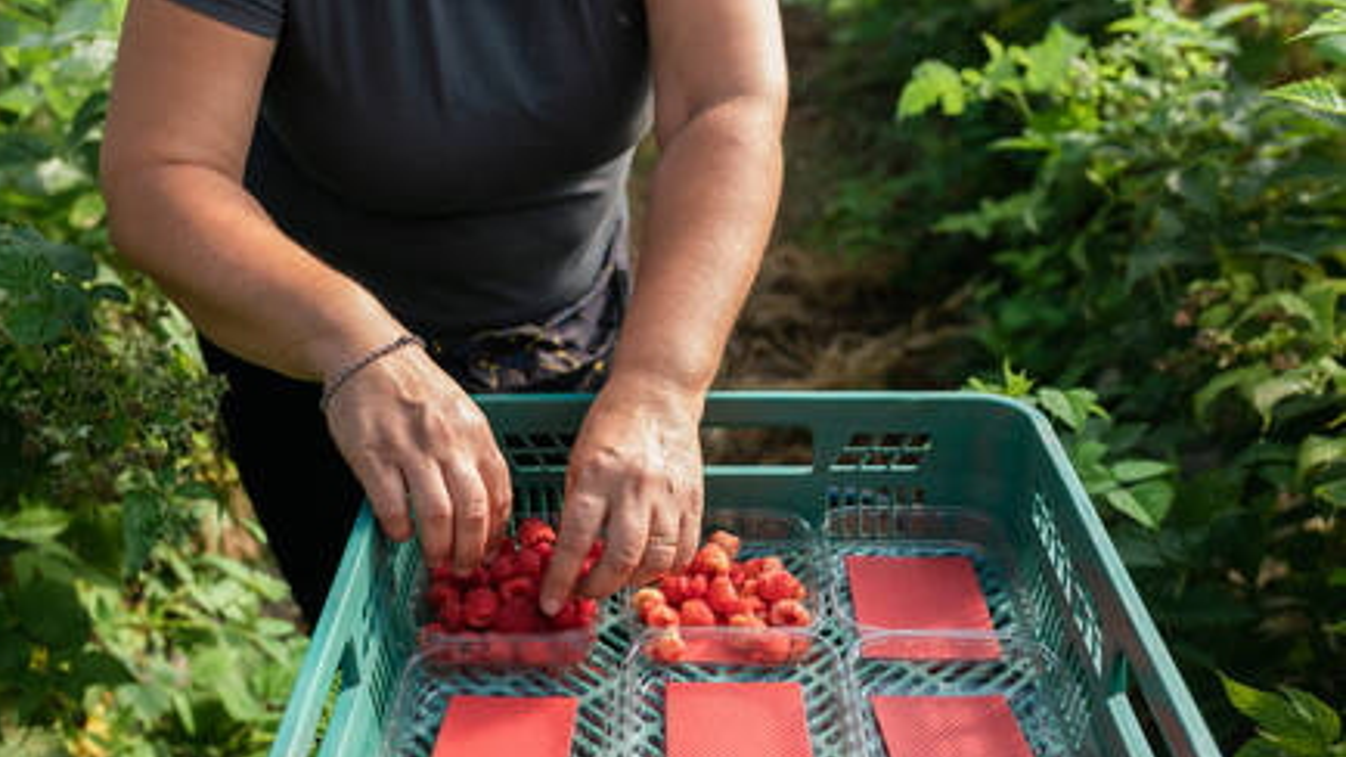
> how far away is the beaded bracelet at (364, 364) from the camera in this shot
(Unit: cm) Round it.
111
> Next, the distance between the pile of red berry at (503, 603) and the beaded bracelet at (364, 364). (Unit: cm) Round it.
18
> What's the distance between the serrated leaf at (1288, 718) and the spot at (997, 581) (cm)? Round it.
20
